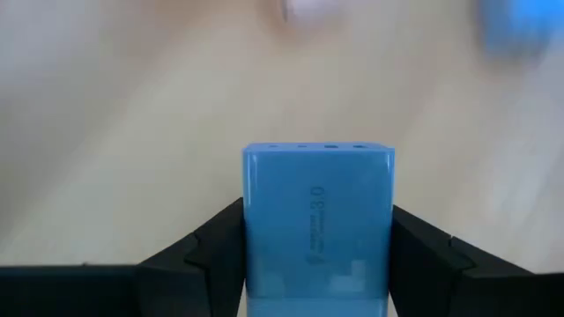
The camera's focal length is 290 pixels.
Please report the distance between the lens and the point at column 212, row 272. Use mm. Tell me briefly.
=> 64 mm or so.
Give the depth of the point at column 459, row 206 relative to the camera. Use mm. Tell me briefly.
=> It's 184 mm away.
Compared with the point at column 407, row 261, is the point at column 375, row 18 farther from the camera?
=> yes
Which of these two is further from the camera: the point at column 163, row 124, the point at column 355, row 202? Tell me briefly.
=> The point at column 163, row 124 is the more distant one.
